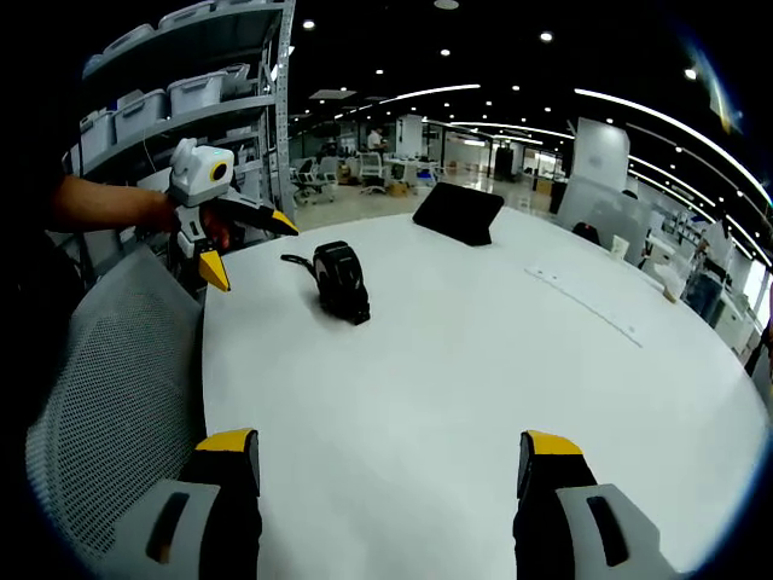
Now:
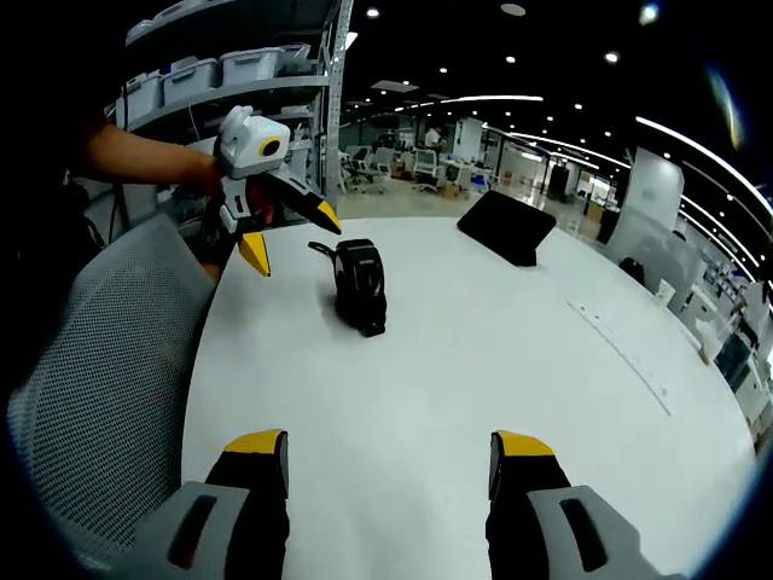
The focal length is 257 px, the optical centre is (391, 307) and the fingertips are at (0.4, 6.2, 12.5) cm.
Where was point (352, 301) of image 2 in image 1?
[337, 295]
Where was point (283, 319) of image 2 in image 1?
[275, 324]
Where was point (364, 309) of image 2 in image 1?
[349, 301]
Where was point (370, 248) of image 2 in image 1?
[345, 248]
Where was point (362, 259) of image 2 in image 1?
[341, 257]
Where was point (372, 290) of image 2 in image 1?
[354, 283]
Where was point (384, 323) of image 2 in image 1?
[369, 310]
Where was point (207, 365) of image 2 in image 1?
[211, 382]
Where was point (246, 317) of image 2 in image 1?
[239, 328]
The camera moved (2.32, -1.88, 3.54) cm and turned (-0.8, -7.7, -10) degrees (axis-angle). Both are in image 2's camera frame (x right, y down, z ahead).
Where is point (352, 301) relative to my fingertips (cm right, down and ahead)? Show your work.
Same point in image 1: (337, 295)
Lens distortion: small
Without the rotation = (337, 295) rotated by (0.8, 7.7, 10) degrees = (375, 286)
Parallax in x = 375 − 352 = 23 px
Pixels from centre = 375 − 391 = -16 px
Depth = (focal length × move right − pixels from centre × move ahead) / parallax = (257 × 2.32 − (-16) × 3.54) / 23 = (596.24 − (-56.64)) / 23 = 652.88 / 23 = 28.4 cm
Right of the camera = (x − centre x) × depth / focal length = (352 − 391) × 28.4 / 257 = -4.3 cm
Down from the camera = (y − centre y) × depth / focal length = (301 − 307) × 28.4 / 257 = -0.7 cm
Offset = (right, down, depth) − fingertips = (-4.3, -0.7, 28.4) − (0.4, 6.2, 12.5) = (-4.7, -6.9, 15.9) cm
If I closed now, would that point be between the fingertips? no
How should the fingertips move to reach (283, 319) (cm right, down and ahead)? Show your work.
Same point in image 1: (275, 324)
Lens distortion: small
Without the rotation = (275, 324) rotated by (0.8, 7.7, 10) degrees = (313, 303)
Parallax in x = 313 − 283 = 30 px
Pixels from centre = 313 − 391 = -78 px
Depth = (focal length × move right − pixels from centre × move ahead) / parallax = (257 × 2.32 − (-78) × 3.54) / 30 = (596.24 − (-276.12)) / 30 = 872.36 / 30 = 29.1 cm
Right of the camera ≈ -13.1 cm
Down from the camera ≈ 1.4 cm
Offset = (right, down, depth) − fingertips = (-13.1, 1.4, 29.1) − (0.4, 6.2, 12.5) = (-13.5, -4.8, 16.6) cm
If I closed now, would that point be between the fingertips? no
